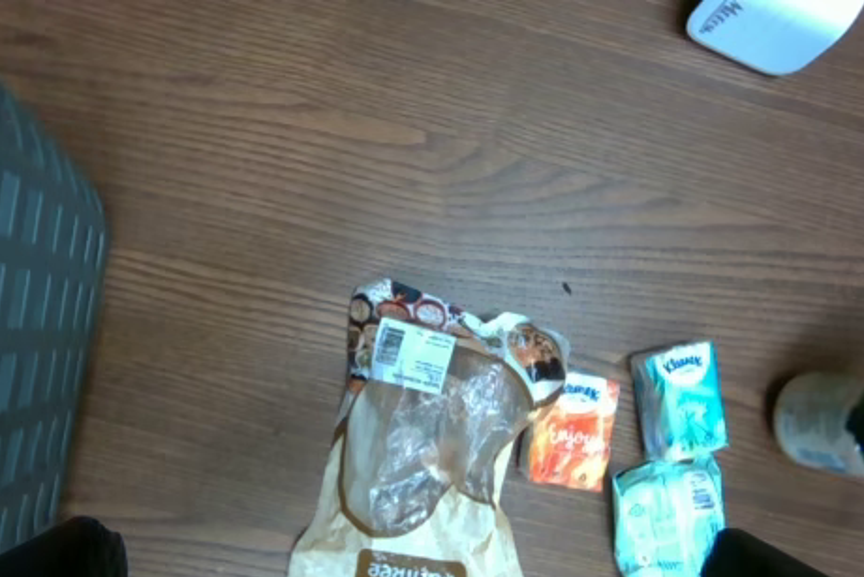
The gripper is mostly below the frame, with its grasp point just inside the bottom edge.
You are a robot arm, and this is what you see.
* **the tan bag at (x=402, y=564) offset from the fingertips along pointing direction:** 21 cm
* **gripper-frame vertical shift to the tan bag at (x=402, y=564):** 22 cm down
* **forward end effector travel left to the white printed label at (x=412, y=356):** 26 cm
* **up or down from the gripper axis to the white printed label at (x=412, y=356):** down
